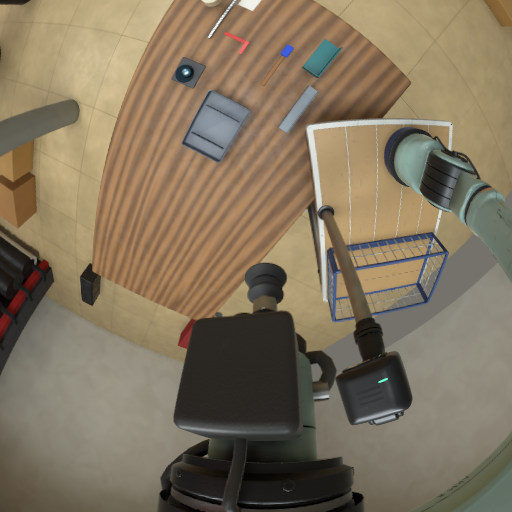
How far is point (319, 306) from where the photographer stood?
8.162 feet

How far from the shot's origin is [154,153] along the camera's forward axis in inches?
30.08

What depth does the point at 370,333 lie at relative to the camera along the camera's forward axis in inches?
12.82

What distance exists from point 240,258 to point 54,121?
164.0cm

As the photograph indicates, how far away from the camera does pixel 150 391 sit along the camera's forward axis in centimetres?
305.6

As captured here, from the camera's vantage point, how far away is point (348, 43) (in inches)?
18.74

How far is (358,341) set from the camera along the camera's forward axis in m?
0.337

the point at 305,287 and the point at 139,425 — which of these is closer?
the point at 305,287

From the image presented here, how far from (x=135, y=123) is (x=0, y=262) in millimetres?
2995

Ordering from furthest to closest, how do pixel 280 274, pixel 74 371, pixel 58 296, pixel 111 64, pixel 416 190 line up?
1. pixel 58 296
2. pixel 74 371
3. pixel 111 64
4. pixel 416 190
5. pixel 280 274

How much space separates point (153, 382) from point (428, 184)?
13.696 ft

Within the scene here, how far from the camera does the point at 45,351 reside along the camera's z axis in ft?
7.690

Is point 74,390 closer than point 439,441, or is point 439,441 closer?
point 439,441

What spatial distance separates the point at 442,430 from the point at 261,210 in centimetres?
346.7

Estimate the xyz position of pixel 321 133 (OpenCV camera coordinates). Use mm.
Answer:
(166, -311, 512)

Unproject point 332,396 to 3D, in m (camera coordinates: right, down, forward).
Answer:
(1.450, 2.663, 3.639)

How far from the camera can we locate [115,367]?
2978mm

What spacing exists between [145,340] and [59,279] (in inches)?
67.05

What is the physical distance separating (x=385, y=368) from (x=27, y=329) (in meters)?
4.567

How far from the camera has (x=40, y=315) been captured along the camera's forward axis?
2610 millimetres

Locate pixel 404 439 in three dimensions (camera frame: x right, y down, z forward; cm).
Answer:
(208.6, 257.8, 201.4)

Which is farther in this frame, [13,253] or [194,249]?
[13,253]

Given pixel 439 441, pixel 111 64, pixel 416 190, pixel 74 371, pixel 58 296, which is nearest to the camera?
pixel 416 190
